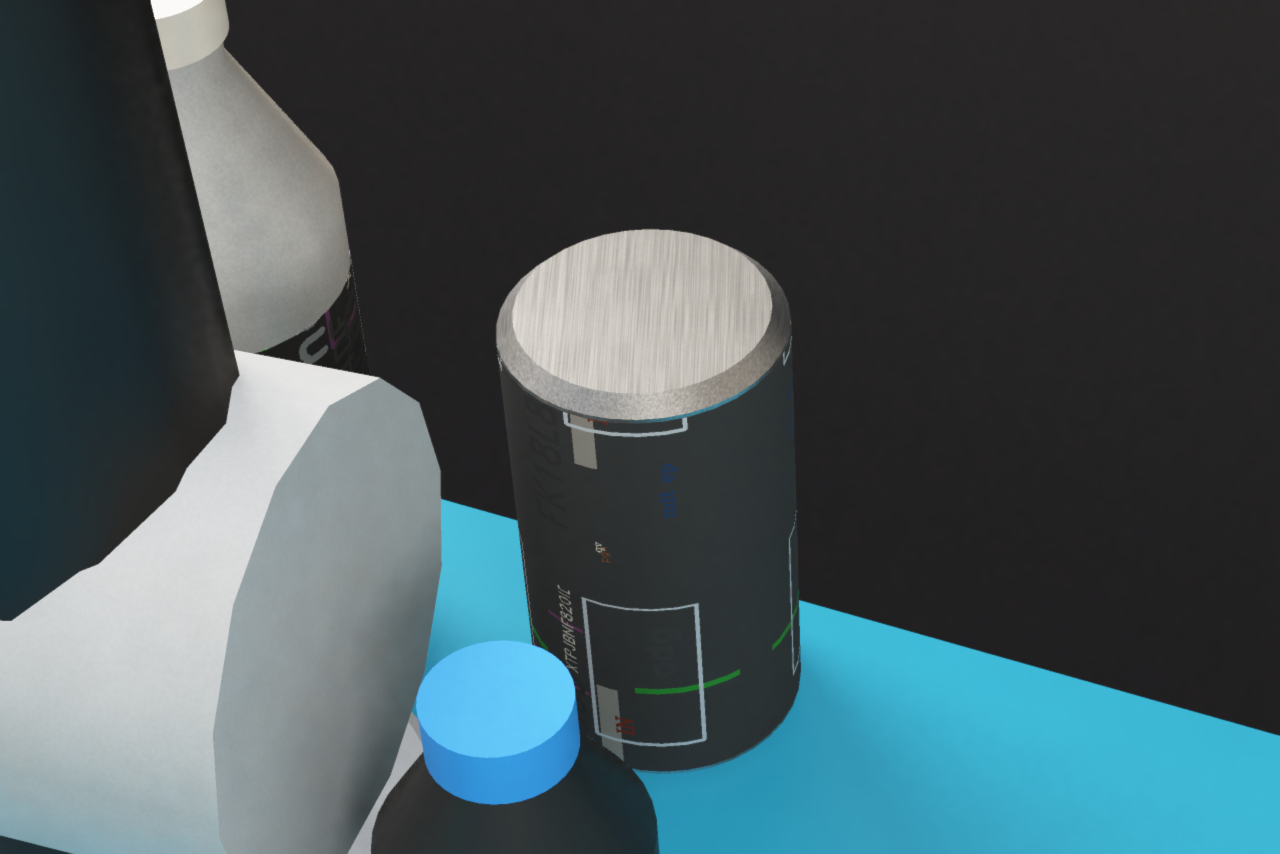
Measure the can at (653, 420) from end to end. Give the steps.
True size ~ 13.2 cm
Endpoints: (632, 230), (692, 770)
Size in the image = sqrt((692 - 632)**2 + (770 - 230)**2) = 543 px
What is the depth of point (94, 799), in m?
0.519
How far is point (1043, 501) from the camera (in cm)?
114.3
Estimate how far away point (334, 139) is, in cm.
118.9
